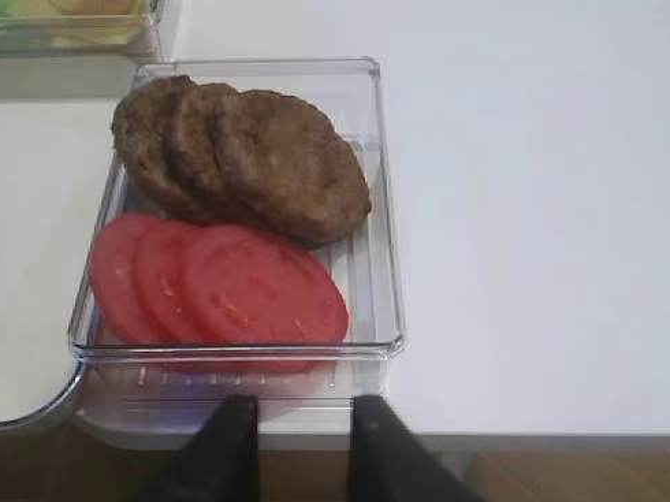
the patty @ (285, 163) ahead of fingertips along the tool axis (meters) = 0.22
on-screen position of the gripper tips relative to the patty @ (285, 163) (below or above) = below
